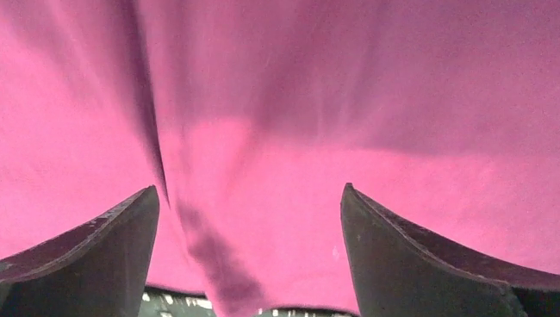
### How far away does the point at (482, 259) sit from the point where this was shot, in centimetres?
About 8.4 centimetres.

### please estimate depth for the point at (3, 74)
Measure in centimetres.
Its depth is about 18.5 centimetres.

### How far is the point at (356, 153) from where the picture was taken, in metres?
About 0.177 metres.

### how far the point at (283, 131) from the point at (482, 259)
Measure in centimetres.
roughly 10.8 centimetres

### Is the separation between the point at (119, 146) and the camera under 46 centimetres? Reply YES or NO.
YES

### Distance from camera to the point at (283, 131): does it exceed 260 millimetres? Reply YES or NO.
NO

